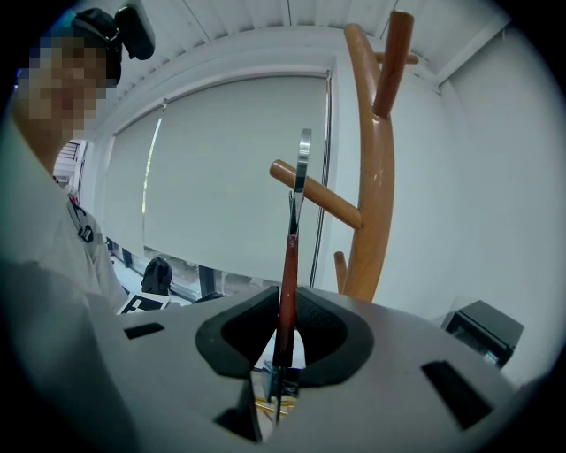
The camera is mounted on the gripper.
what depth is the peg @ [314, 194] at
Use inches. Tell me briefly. The camera is separated from the peg @ [314, 194] by 4.2 inches.
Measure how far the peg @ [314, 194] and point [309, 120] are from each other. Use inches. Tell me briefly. The peg @ [314, 194] and point [309, 120] sit about 39.2 inches from each other.
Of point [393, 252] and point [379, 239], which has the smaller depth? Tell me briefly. Of point [393, 252] and point [379, 239], the camera is closer to point [379, 239].
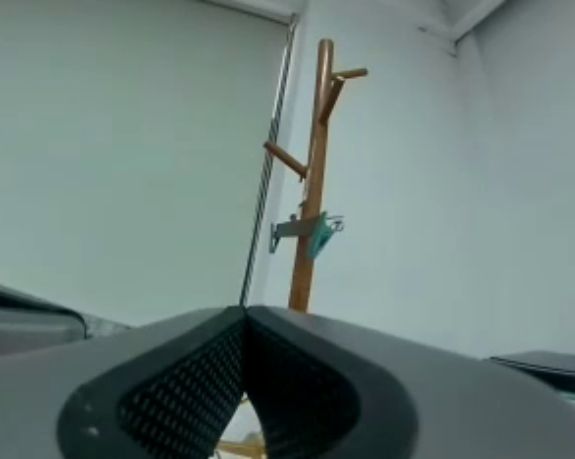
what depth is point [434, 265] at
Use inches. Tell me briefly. The camera is separated from point [434, 265] by 49.9 inches.
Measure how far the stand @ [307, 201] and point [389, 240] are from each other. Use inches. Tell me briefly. The stand @ [307, 201] and point [389, 240] sit about 31.0 inches from each other.
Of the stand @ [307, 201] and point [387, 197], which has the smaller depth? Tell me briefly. Of the stand @ [307, 201] and point [387, 197], the camera is closer to the stand @ [307, 201].
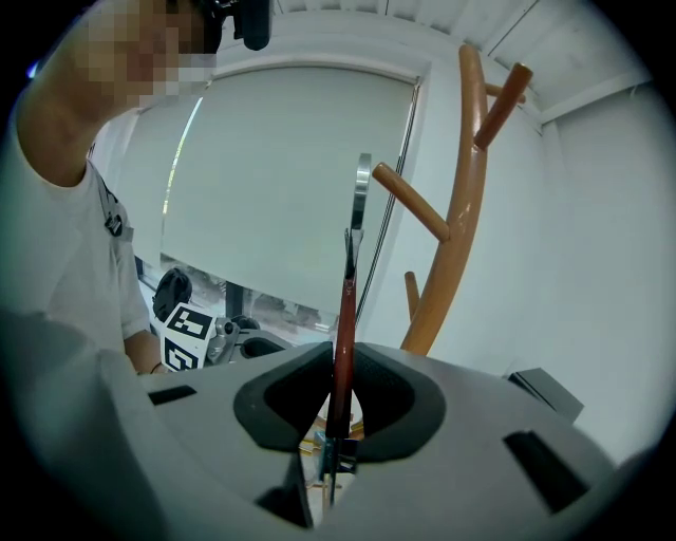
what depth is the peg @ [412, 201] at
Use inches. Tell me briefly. The camera is separated from the peg @ [412, 201] by 5.2 inches.
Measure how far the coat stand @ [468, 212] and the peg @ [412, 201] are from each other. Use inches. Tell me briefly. The coat stand @ [468, 212] and the peg @ [412, 201] sit about 2.2 inches from each other.
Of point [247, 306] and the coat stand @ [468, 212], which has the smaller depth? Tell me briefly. Of point [247, 306] and the coat stand @ [468, 212], the camera is closer to the coat stand @ [468, 212].
